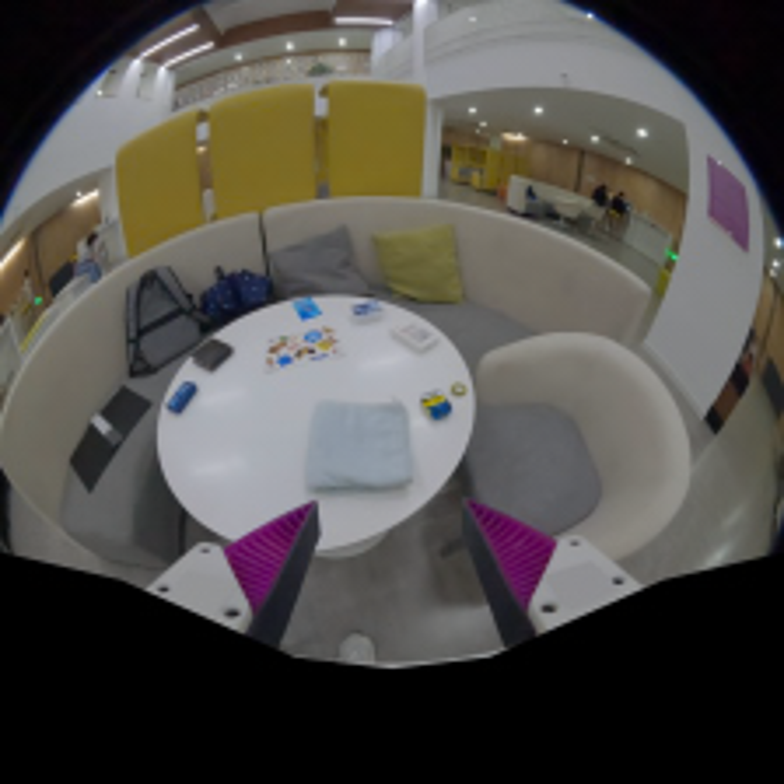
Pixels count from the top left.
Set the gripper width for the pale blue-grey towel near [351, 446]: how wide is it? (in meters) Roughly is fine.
About 0.19 meters across.

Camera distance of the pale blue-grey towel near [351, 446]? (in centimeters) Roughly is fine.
About 59 centimeters from the camera.

